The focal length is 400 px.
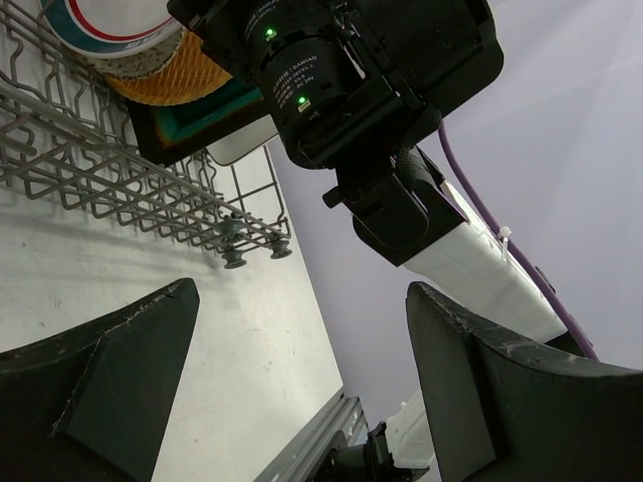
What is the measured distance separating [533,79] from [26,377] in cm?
100.7

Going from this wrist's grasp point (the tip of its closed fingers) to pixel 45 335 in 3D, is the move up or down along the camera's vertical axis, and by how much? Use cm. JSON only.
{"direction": "down", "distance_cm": 4.3}

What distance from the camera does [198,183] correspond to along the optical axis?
531mm

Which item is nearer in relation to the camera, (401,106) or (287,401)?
(401,106)

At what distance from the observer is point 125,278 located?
0.345 meters

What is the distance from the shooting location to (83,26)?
1.145 feet

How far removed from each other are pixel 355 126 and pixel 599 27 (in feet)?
3.021

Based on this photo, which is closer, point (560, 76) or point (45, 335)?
point (45, 335)

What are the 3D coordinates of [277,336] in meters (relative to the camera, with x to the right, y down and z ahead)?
(-0.056, 0.143, 0.614)

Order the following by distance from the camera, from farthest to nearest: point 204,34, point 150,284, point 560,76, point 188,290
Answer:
point 560,76
point 150,284
point 204,34
point 188,290

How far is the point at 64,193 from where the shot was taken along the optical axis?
11.99 inches

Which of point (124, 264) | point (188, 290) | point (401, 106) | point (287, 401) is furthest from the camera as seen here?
point (287, 401)

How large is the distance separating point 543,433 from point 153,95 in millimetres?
423

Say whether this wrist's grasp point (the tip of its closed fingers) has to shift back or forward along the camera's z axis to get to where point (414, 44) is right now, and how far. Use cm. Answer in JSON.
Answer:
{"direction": "forward", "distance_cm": 3.7}

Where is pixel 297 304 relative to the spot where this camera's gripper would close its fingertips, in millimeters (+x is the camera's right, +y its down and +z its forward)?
(-25, 98, 607)

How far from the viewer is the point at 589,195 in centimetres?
77.7

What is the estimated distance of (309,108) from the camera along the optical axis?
0.647ft

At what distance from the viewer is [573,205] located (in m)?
0.785

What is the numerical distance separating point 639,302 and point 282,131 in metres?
0.836

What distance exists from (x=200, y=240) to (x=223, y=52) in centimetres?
26.5

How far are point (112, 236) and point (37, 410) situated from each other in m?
0.312

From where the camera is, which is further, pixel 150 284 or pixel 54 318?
pixel 150 284

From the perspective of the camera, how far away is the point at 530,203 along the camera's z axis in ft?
2.670

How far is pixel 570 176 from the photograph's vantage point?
2.599 ft

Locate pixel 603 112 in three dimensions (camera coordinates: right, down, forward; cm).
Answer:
(58.5, -26.6, 78.8)

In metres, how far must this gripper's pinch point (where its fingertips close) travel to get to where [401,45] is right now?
0.127

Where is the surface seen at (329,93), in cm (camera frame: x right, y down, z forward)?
(0.8, -7.5, 19.6)
